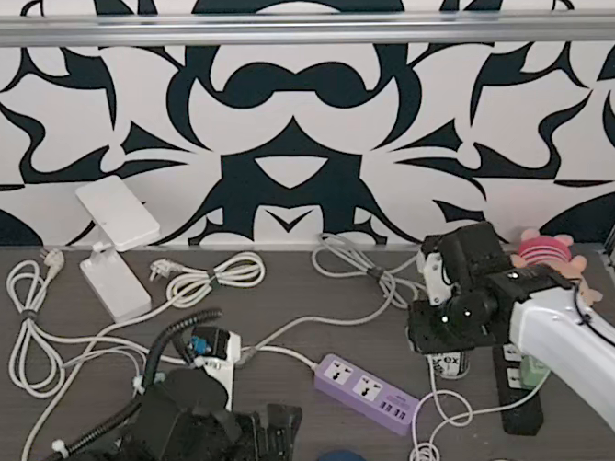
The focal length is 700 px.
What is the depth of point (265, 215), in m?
1.213
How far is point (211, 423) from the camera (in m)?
0.573
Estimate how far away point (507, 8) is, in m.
0.933
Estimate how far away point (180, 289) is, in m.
1.136
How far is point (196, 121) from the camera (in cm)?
106.9
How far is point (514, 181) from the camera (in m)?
1.165
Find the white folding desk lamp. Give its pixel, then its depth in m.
(122, 224), 0.913 m
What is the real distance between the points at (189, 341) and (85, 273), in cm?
55.9
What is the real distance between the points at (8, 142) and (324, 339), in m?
0.585
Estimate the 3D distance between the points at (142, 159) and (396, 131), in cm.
40.5
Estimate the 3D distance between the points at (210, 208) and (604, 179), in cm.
66.3
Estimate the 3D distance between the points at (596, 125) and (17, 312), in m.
0.953
